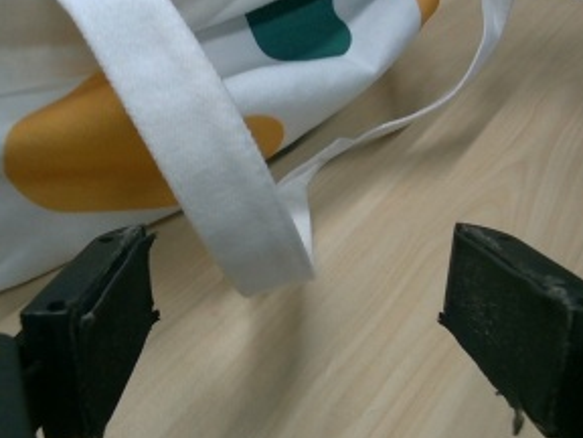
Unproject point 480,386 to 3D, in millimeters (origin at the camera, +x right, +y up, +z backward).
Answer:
(75, -66, -178)

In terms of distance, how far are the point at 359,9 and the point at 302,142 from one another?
7.6 cm

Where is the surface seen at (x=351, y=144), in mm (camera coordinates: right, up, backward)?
(35, 44, -264)

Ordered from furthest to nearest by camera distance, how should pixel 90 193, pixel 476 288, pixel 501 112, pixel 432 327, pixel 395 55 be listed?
pixel 501 112, pixel 395 55, pixel 432 327, pixel 90 193, pixel 476 288

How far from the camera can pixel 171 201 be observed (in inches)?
7.55

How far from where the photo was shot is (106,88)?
0.465 ft

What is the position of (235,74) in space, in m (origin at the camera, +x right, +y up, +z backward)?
(-0.024, 0.062, -0.186)

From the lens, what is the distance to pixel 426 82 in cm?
32.3

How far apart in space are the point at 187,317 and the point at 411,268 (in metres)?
0.106

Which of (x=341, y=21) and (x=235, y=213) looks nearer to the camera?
(x=235, y=213)

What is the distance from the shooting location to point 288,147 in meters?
0.255

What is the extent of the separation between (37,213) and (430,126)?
232 millimetres

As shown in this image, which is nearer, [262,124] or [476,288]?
[476,288]

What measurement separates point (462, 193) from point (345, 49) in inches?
4.07

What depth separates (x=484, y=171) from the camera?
0.873 ft

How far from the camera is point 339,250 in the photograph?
0.695ft

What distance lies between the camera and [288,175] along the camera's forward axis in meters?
0.238

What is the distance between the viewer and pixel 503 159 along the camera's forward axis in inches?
10.87

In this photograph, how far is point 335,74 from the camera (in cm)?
19.4

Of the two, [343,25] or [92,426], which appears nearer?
[92,426]

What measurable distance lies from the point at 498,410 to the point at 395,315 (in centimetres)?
5.1

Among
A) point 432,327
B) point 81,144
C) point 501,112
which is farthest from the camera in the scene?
point 501,112

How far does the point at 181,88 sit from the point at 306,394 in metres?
0.119
